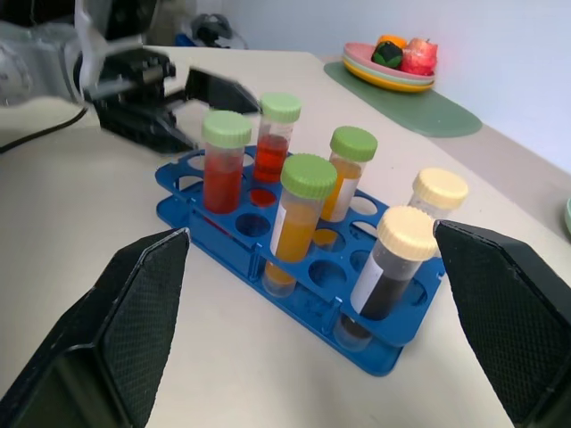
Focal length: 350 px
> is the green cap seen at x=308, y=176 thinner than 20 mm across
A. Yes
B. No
B
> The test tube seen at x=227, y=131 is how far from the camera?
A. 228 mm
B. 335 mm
A
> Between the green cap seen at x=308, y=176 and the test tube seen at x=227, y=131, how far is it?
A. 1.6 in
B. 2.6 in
B
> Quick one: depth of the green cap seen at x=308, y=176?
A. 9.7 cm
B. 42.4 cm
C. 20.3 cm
C
